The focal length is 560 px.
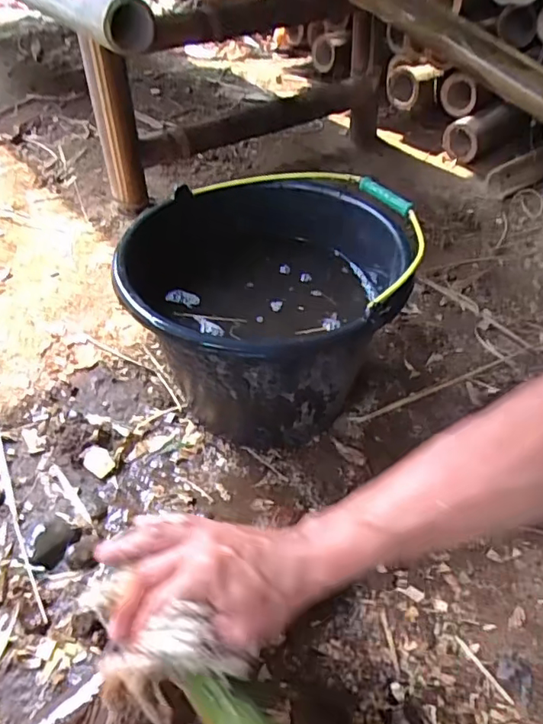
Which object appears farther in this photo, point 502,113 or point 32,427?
point 502,113

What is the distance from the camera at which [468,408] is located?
0.649 m

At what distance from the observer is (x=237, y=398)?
0.524 m

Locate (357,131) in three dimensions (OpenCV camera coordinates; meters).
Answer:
(0.167, -0.450, 1.095)

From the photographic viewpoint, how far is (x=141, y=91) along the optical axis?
1272 mm

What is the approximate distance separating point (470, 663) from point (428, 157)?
0.907 meters

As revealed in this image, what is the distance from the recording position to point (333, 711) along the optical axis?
1.400 ft

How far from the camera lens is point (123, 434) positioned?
614 mm

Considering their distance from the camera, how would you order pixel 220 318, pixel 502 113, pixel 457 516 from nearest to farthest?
pixel 457 516, pixel 220 318, pixel 502 113

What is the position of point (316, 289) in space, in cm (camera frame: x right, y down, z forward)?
(4.9, -7.8, 60.9)

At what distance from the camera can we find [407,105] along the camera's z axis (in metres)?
1.130

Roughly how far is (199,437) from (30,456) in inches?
7.05

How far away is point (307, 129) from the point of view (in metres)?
1.134

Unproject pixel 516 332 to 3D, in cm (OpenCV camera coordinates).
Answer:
(32.9, -3.9, 75.6)

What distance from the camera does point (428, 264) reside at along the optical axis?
84.5 centimetres

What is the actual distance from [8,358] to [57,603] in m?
0.326

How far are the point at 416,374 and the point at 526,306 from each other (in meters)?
0.231

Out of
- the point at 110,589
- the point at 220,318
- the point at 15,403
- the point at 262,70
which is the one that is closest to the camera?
the point at 110,589

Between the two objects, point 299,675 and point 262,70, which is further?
point 262,70

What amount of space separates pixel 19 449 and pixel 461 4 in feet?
3.522

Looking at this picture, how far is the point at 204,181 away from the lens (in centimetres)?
102.9

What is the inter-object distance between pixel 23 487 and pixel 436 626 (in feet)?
1.346

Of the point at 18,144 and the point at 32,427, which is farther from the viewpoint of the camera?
the point at 18,144
